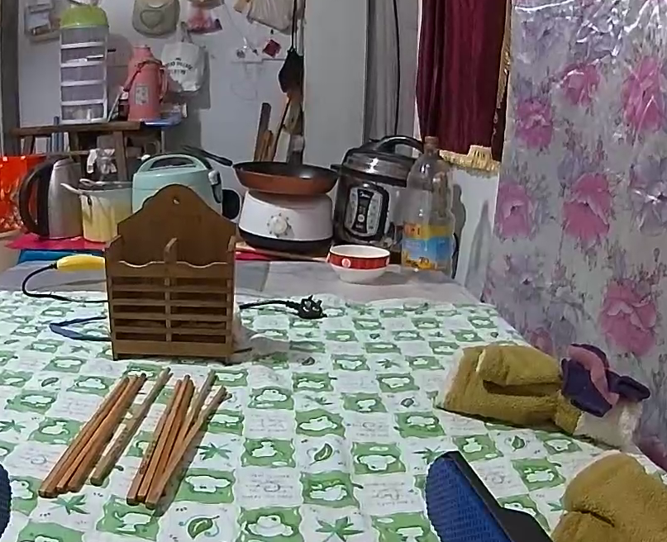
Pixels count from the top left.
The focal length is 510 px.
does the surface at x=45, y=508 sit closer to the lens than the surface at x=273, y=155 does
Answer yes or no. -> Yes.
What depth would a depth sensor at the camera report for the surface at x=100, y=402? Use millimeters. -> 440
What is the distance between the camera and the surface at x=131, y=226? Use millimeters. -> 573
